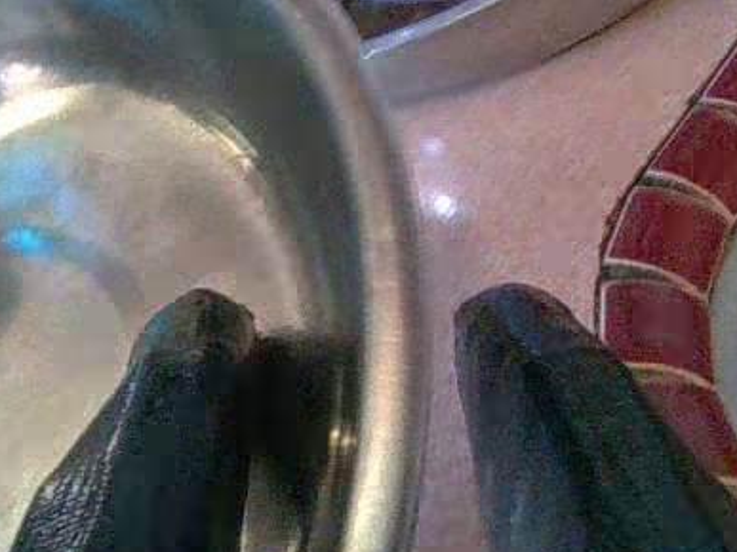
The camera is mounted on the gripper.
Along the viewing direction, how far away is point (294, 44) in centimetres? Close to 9.5 cm.
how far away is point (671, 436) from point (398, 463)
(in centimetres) Best guess: 2.4 cm.
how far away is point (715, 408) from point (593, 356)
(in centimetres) ~5.9 cm
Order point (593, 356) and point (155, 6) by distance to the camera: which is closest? Point (593, 356), I think.
